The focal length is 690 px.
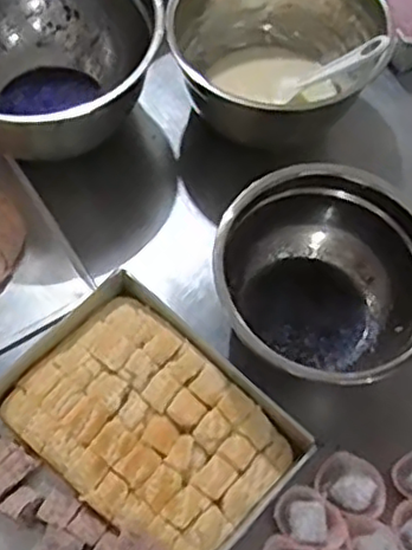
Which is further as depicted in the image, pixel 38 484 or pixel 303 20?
pixel 303 20

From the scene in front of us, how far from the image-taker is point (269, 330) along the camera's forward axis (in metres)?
0.596

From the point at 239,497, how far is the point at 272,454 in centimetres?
4.4

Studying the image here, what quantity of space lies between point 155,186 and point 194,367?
21.8cm

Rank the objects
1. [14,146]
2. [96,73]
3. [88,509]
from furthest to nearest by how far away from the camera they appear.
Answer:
[96,73]
[14,146]
[88,509]

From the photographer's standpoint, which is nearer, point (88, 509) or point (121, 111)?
point (88, 509)

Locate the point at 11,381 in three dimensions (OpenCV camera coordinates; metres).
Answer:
(-0.156, 0.085, 0.539)

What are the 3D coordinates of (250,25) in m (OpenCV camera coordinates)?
(0.041, -0.241, 0.705)

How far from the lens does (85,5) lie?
0.698 metres

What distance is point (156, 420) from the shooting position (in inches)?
20.82

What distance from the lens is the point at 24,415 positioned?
52.5 cm

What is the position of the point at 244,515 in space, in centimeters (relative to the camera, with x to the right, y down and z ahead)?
(2.9, 17.9, 50.9)

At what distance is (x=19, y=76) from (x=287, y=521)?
19.26 inches

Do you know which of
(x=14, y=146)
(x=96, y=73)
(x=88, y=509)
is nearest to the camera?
(x=88, y=509)

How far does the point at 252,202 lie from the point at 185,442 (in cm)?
19.4

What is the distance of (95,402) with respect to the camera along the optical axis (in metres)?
0.529

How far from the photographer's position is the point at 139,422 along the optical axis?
525 mm

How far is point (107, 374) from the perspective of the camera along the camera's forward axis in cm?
54.2

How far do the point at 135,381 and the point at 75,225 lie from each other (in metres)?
0.207

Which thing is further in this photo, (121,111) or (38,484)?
(121,111)

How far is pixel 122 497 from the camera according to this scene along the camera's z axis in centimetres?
50.3

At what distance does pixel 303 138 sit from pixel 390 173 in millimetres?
99

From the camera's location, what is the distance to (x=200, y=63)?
71.6 centimetres
